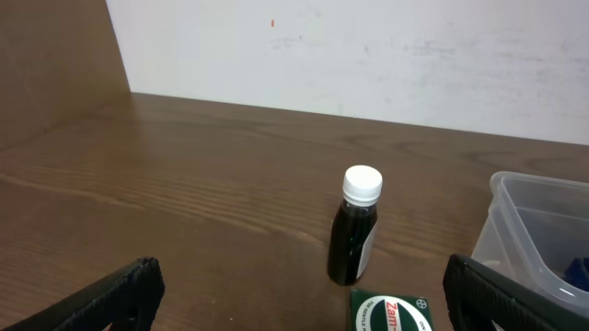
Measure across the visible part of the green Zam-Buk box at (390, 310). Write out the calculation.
Real span ≈ 6.2 cm
Endpoints: (351, 310), (429, 310)
Span in the image = 429 - 351 = 78 px
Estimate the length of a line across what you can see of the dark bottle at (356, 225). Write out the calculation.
Real span ≈ 3.4 cm
Endpoints: (334, 221), (375, 230)
Span in the image = √((375 - 334)² + (230 - 221)²) = 42 px
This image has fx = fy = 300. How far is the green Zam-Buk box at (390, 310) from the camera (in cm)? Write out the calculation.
Depth = focal length · real span / span in the image = 300 · 6.2 / 78 = 23.8 cm
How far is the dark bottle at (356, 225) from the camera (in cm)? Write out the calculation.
Depth = focal length · real span / span in the image = 300 · 3.4 / 42 = 24.3 cm
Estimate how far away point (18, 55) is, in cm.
48.3
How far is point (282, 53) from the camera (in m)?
0.577
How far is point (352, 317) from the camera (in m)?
0.225
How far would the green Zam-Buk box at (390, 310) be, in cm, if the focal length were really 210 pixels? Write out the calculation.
Depth = focal length · real span / span in the image = 210 · 6.2 / 78 = 16.7 cm
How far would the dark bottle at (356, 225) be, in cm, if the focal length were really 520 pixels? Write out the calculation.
Depth = focal length · real span / span in the image = 520 · 3.4 / 42 = 42.1 cm
